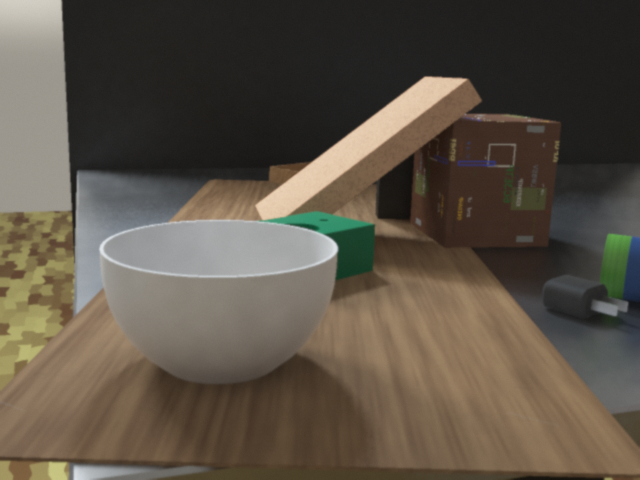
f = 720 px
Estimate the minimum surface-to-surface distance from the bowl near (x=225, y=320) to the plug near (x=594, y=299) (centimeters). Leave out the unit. 16.6
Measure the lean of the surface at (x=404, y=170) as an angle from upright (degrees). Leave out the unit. 0
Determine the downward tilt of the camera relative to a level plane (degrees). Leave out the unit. 13
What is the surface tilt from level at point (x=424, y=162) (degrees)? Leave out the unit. 90
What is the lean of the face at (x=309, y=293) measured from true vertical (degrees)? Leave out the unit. 5
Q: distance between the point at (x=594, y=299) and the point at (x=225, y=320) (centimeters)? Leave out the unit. 25.5
